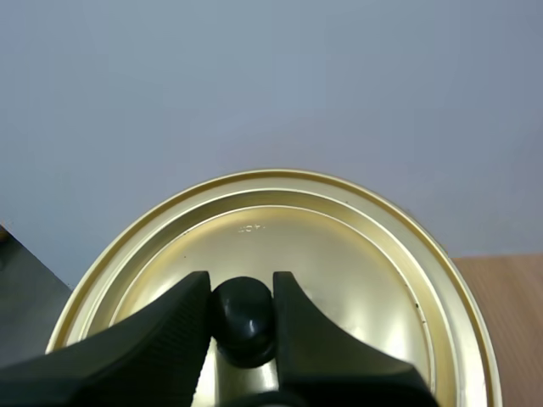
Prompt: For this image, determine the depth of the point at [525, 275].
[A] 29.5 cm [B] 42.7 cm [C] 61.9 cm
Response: [A] 29.5 cm

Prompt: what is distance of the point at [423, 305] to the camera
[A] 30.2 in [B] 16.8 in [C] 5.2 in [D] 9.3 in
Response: [C] 5.2 in

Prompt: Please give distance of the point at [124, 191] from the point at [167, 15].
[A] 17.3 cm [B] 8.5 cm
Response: [A] 17.3 cm

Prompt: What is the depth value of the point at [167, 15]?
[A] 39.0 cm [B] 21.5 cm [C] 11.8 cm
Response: [B] 21.5 cm

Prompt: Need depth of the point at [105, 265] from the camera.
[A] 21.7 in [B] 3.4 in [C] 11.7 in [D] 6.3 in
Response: [D] 6.3 in

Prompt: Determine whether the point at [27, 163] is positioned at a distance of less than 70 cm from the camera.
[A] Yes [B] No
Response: [A] Yes

